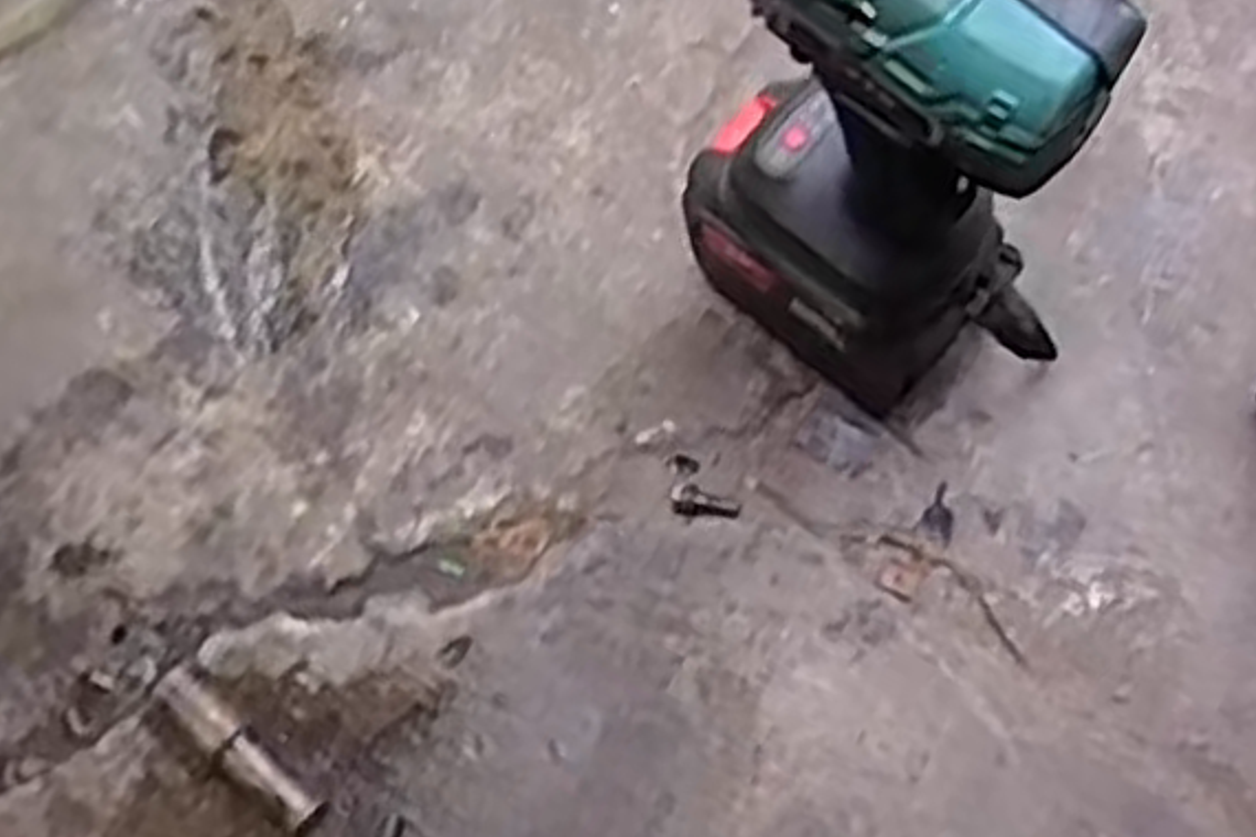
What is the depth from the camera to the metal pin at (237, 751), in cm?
56.0
